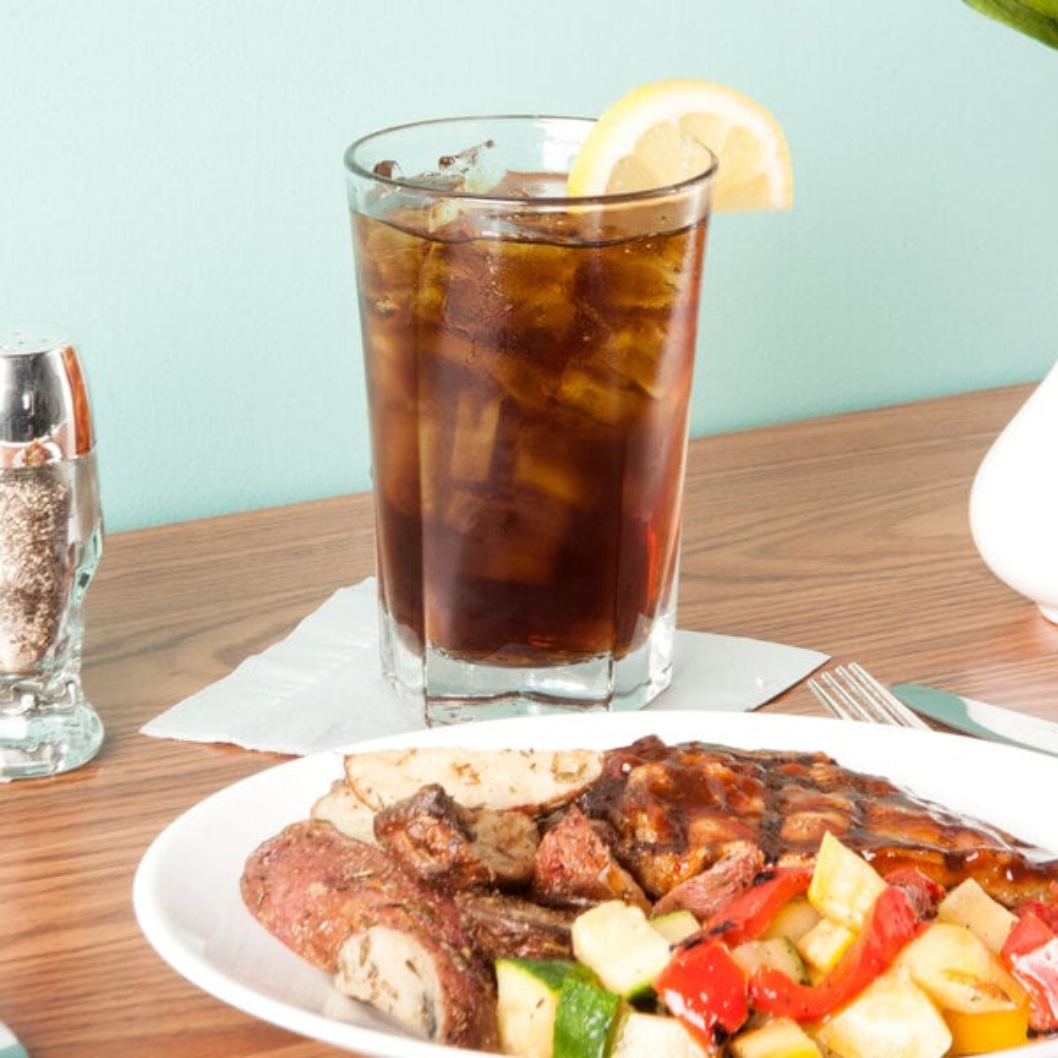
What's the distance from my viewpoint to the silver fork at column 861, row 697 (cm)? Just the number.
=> 68.8
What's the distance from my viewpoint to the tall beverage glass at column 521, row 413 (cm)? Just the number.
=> 65.6
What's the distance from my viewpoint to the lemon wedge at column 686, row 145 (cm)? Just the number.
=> 66.9
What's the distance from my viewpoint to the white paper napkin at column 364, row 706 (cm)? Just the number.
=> 69.3
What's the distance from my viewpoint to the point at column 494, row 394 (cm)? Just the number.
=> 65.7
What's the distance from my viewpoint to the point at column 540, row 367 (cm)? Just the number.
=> 65.4
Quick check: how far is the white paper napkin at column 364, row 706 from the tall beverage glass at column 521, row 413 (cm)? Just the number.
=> 9.1
